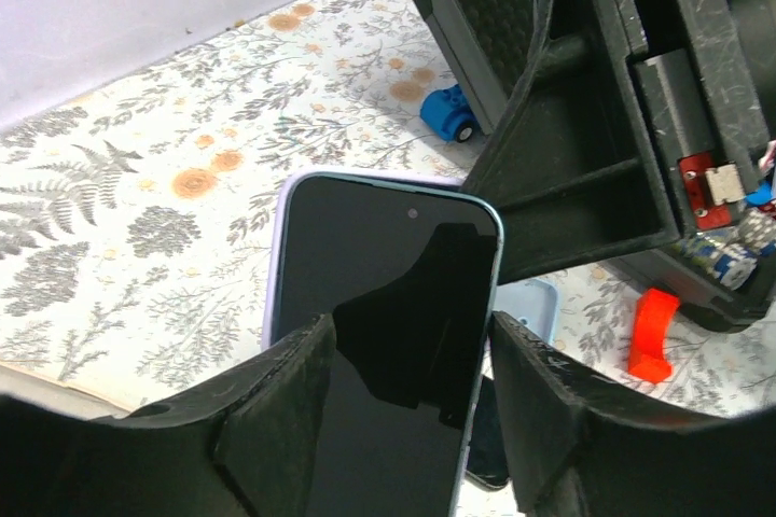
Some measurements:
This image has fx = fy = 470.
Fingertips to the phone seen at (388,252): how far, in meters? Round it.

0.02

